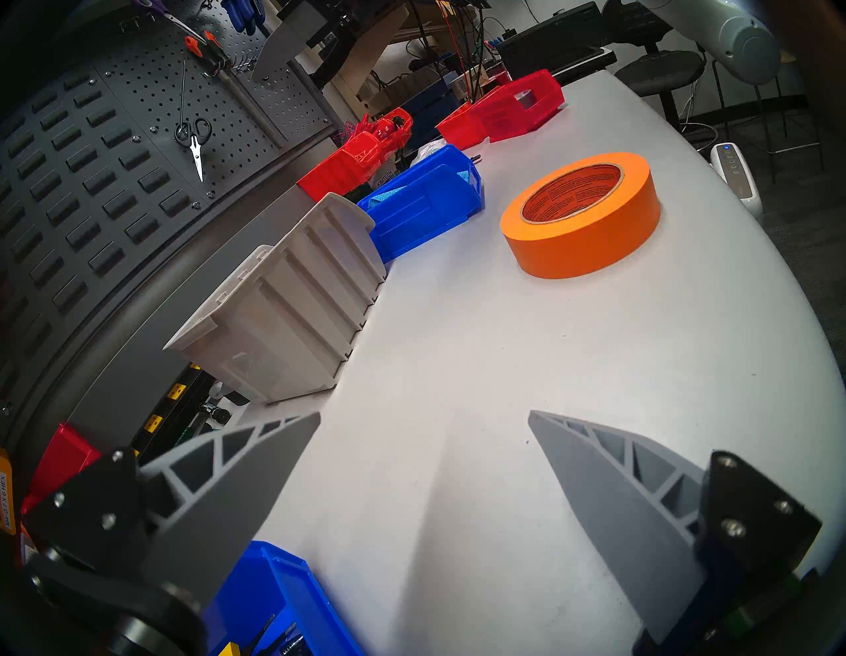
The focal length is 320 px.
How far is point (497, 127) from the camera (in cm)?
57.6
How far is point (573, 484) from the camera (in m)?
0.09
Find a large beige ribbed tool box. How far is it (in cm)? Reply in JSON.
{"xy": [274, 331], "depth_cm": 26.3}
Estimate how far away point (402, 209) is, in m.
0.40
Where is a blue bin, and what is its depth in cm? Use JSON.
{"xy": [433, 199], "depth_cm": 39.2}
